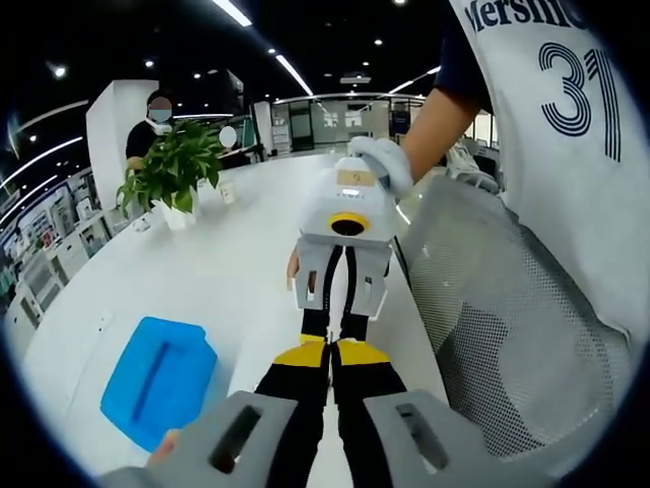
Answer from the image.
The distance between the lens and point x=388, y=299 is 28.7 cm.
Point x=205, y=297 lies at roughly 31.6 cm from the camera.
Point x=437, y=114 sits 22.6 cm from the camera.
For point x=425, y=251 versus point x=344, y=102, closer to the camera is point x=425, y=251.
